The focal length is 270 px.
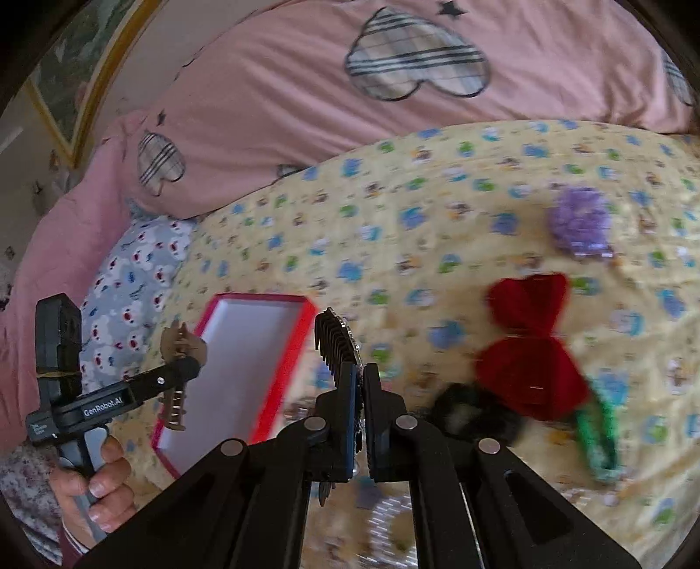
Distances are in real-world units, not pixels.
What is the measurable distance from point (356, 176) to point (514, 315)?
303 millimetres

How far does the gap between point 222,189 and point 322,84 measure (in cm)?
32.0

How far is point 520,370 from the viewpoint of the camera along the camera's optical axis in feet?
0.520

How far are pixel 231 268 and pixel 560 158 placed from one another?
56.1cm

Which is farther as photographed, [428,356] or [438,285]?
[438,285]

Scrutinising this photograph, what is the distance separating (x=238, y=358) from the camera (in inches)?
13.44

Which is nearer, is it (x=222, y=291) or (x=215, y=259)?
(x=222, y=291)

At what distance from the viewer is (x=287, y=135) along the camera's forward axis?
1.308ft

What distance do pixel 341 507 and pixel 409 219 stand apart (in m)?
0.322

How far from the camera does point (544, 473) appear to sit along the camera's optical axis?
0.119 metres

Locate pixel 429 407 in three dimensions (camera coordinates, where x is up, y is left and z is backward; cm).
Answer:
(-8.0, -5.5, -18.2)

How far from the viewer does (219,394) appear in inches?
12.63

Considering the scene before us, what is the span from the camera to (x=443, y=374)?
8.31 inches

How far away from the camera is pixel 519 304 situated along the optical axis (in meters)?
0.193

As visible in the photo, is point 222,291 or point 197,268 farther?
point 197,268

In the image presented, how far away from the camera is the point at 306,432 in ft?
0.239

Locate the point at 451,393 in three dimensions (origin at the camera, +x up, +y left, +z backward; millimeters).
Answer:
(-68, -69, -178)

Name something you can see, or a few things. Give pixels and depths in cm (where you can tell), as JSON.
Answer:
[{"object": "box", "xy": [233, 365], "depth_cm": 33.7}, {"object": "black scrunchie", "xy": [463, 416], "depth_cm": 16.3}, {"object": "green band", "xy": [600, 442]}, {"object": "black hair comb", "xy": [334, 341], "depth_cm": 16.8}, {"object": "red bow", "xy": [525, 345], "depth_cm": 16.8}, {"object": "purple pom-pom", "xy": [578, 223], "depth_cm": 17.5}]
